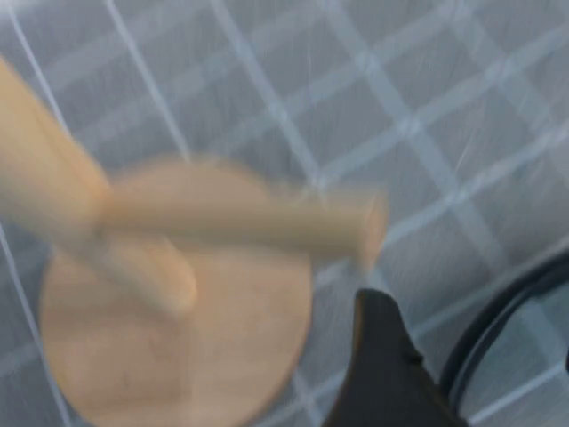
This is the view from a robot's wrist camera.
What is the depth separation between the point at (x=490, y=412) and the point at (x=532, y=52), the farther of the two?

1.6 inches

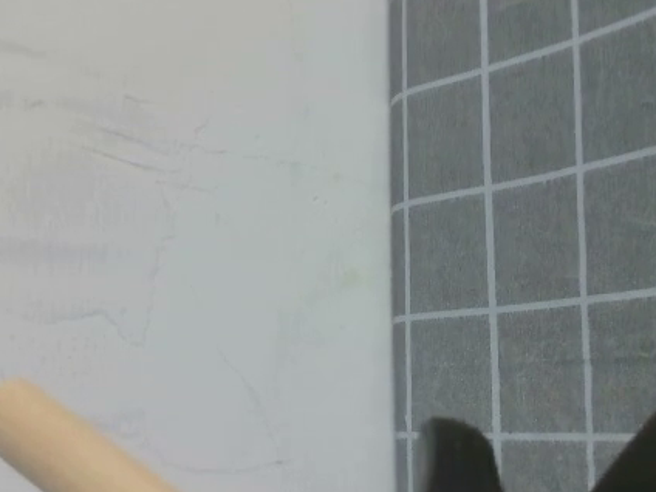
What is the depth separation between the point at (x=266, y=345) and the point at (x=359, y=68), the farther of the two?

2.3 inches

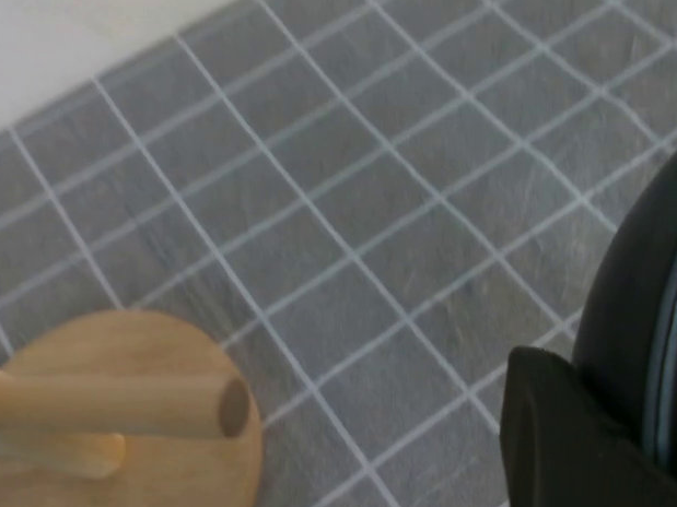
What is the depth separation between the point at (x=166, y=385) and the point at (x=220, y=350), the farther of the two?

5.0 inches

